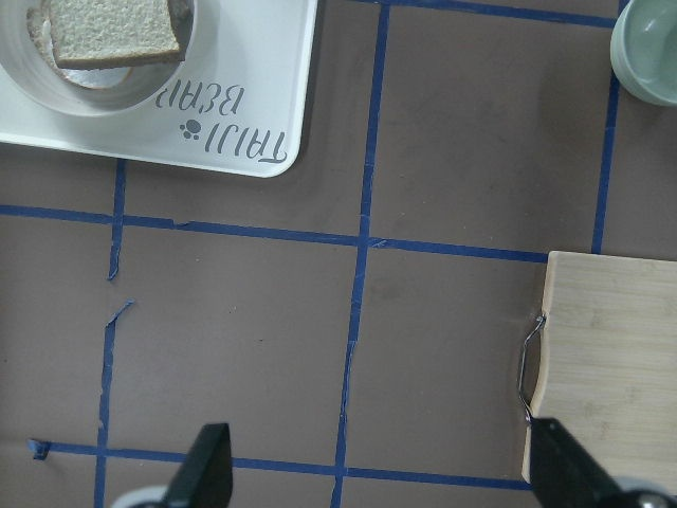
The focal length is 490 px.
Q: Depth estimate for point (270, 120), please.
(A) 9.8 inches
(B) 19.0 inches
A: (B) 19.0 inches
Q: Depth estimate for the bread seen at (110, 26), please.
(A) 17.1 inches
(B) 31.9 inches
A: (A) 17.1 inches
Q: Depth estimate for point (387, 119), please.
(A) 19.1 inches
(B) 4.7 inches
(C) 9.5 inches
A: (A) 19.1 inches
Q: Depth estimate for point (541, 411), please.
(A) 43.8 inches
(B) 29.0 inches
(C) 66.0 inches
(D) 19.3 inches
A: (D) 19.3 inches
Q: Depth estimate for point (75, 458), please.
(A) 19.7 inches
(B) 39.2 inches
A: (A) 19.7 inches
